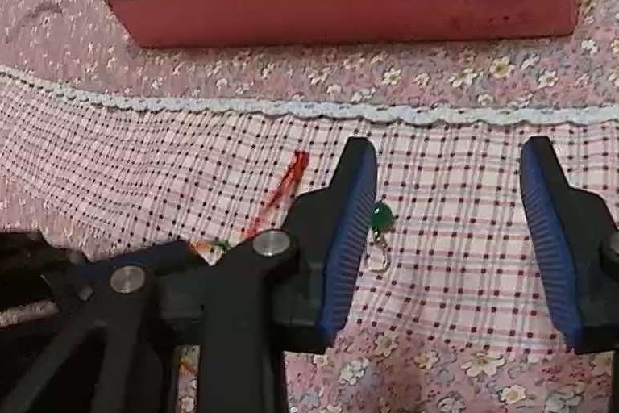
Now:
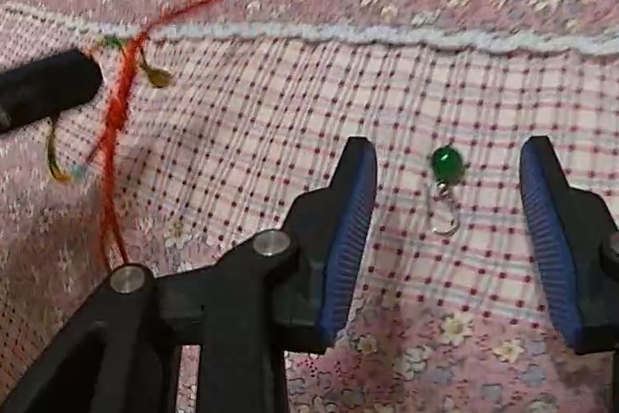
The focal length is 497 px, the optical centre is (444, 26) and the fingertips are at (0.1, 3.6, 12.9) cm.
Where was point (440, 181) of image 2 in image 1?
[374, 229]
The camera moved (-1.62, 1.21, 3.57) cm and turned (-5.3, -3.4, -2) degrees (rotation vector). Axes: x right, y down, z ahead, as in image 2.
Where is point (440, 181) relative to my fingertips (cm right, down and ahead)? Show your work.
In image 1: (374, 229)
Lens distortion: too large to triangulate
Depth by eye ≈ 13.9 cm
Right of the camera ≈ -0.1 cm
Down from the camera ≈ 4.5 cm
From the fingertips = (right, down, depth) - fingertips = (-0.1, 4.5, 13.9) - (0.1, 3.6, 12.9) = (-0.2, 0.9, 1.0) cm
Between the fingers? maybe
